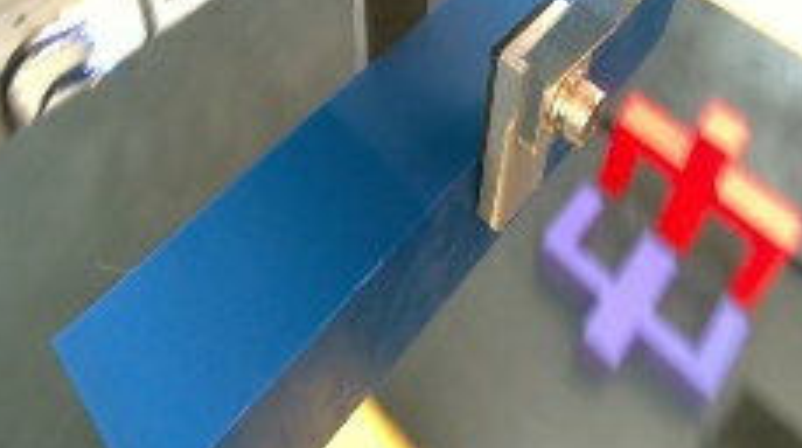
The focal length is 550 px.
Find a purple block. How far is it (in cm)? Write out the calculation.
Pixel: (625, 313)
Opposite edges: (594, 356), (675, 256)
Span in pixels = √((675 - 594)² + (356 - 256)²) = 129 px
Real span ≈ 10.5 cm
Depth = focal length × real span / span in pixels = 550 × 10.5 / 129 = 44.8 cm
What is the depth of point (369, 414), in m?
0.369
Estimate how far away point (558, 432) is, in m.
0.421
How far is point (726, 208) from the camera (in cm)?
44.5
